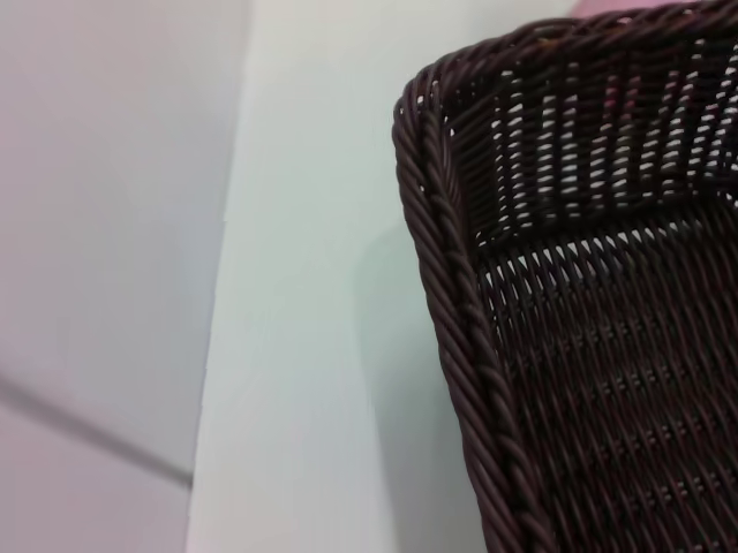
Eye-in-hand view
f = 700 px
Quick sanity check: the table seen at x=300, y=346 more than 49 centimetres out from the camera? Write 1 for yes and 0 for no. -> 0
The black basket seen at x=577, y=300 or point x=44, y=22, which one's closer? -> Point x=44, y=22
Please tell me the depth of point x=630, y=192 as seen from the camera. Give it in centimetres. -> 37.4 centimetres
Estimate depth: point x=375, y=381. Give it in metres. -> 0.378 metres
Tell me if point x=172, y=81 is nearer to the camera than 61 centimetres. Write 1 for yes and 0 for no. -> 1
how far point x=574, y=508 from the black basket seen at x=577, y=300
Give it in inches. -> 4.2 inches
